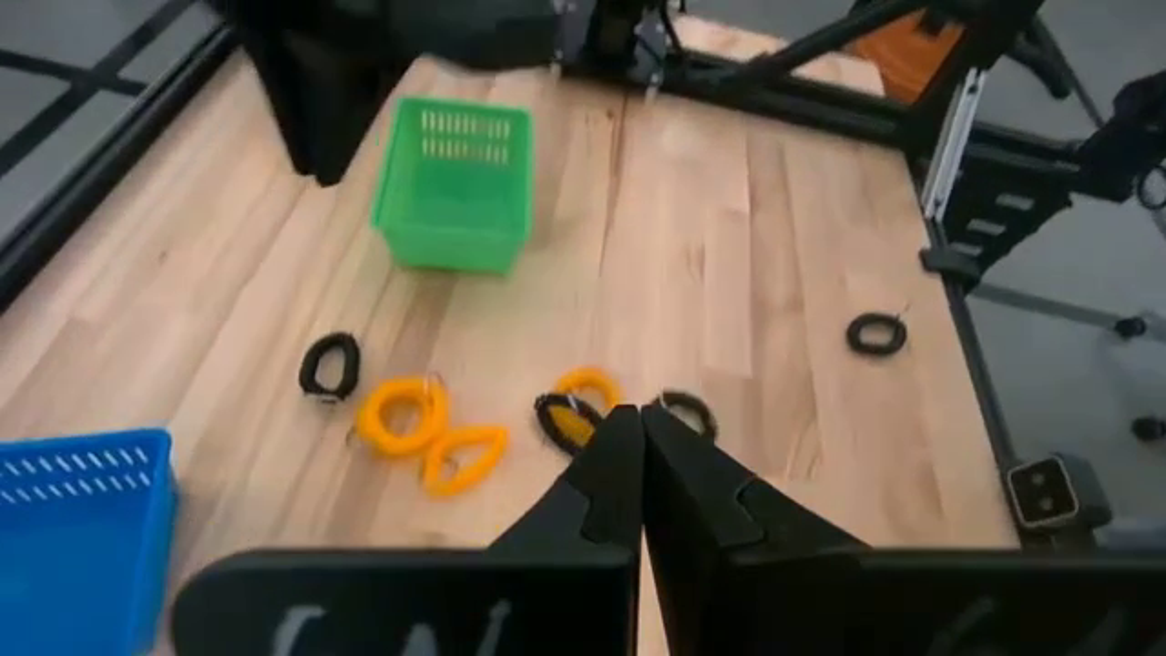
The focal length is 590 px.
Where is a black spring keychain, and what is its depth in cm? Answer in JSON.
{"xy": [337, 339], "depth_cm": 41.2}
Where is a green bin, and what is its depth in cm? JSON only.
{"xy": [456, 188], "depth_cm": 52.2}
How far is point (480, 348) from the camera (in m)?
0.439
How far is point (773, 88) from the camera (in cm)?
68.6
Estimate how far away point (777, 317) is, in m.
0.510
